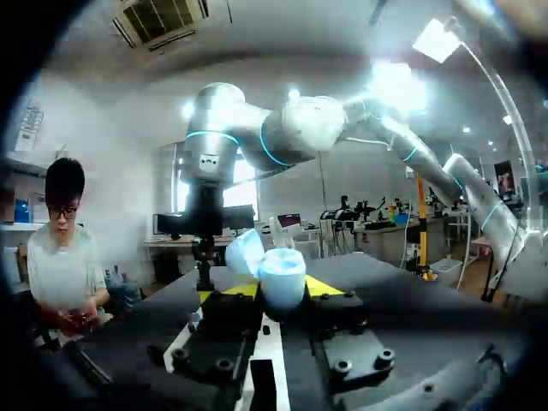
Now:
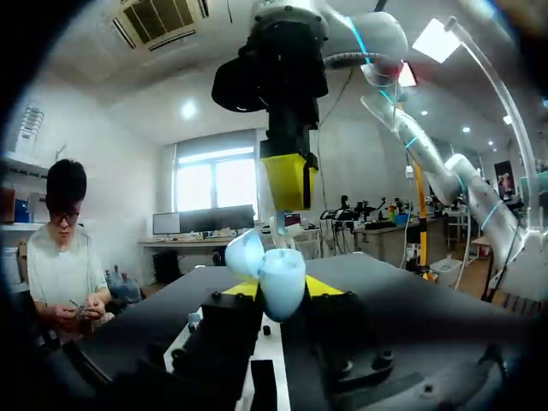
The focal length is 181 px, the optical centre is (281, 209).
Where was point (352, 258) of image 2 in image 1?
[352, 258]
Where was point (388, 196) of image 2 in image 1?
[388, 196]
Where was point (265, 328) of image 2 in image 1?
[265, 328]
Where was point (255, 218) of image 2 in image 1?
[255, 218]
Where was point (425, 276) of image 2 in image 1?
[425, 276]
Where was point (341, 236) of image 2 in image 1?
[341, 236]
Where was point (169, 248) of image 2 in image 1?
[169, 248]
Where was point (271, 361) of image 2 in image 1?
[270, 361]
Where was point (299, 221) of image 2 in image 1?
[299, 221]
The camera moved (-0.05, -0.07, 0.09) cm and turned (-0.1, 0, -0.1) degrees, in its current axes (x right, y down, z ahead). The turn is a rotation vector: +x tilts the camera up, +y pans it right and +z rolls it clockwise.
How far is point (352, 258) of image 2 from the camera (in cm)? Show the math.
In image 1: (352, 258)
Lens distortion: too large to triangulate
Depth ≈ 62.0 cm
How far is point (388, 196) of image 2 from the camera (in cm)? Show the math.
In image 1: (388, 196)
Lens distortion: too large to triangulate
Depth ≈ 269.6 cm
